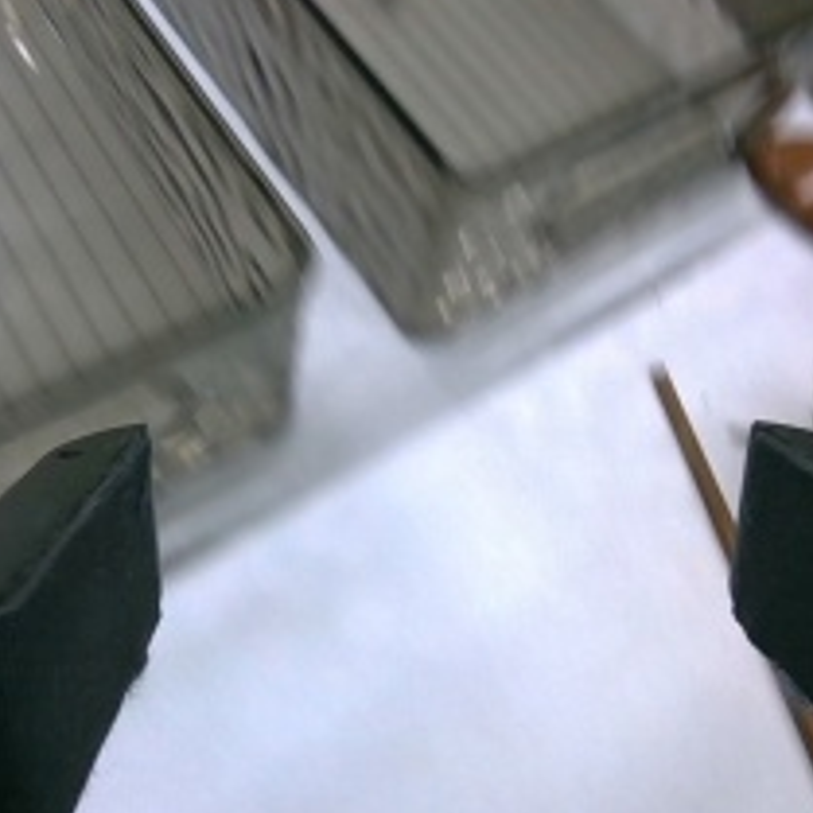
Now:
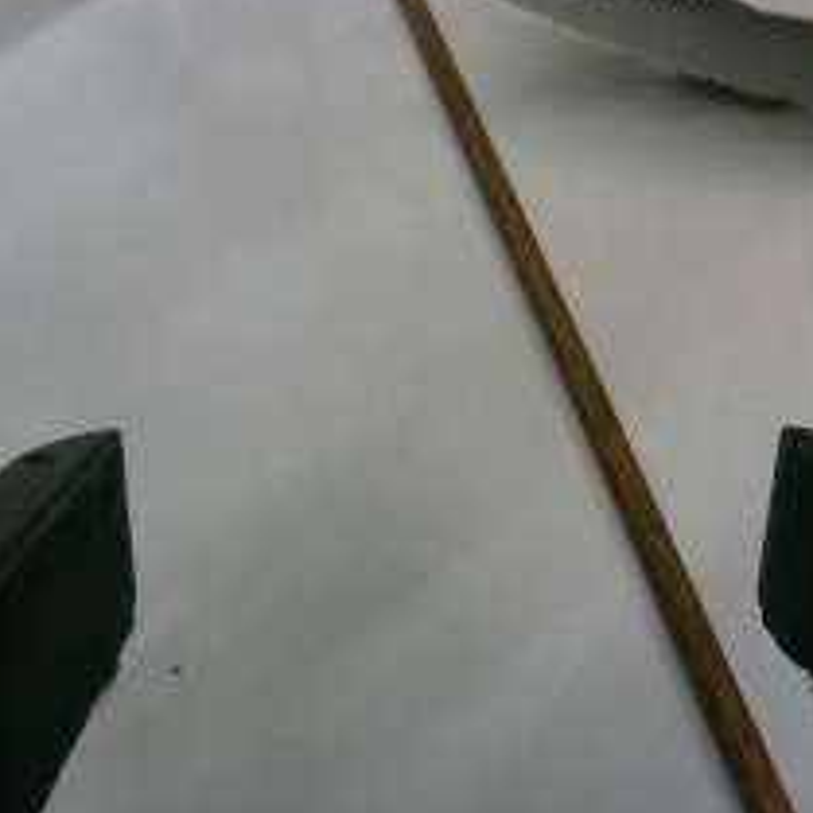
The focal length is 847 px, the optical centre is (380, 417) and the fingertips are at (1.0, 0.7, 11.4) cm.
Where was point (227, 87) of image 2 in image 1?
[562, 476]
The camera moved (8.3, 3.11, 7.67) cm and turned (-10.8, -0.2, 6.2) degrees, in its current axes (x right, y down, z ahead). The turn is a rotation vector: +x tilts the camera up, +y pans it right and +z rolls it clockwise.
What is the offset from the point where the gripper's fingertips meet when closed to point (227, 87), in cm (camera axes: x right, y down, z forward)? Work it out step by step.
Match in image 1: (562, 476)
Lens distortion: small
Without the rotation = (562, 476) rotated by (10.8, 0.2, -6.2) degrees = (563, 296)
Disparity in x = 563 − 227 = 336 px
Pixels from centre = 563 − 380 = 183 px
Depth = (focal length × move right − pixels from centre × move ahead) ÷ disparity = (847 × 8.3 − 183 × 7.67) ÷ 336 = (7030.1 − 1403.61) ÷ 336 = 5626.49 ÷ 336 = 16.7 cm
Right of the camera = (x − centre x) × depth ÷ focal length = (227 − 380) × 16.7 ÷ 847 = -3.0 cm
Down from the camera = (y − centre y) × depth ÷ focal length = (87 − 417) × 16.7 ÷ 847 = -6.5 cm
Offset = (right, down, depth) − fingertips = (-3.0, -6.5, 16.7) − (1.0, 0.7, 11.4) = (-4.0, -7.2, 5.3) cm
Would closing now pinch that exact spot? no
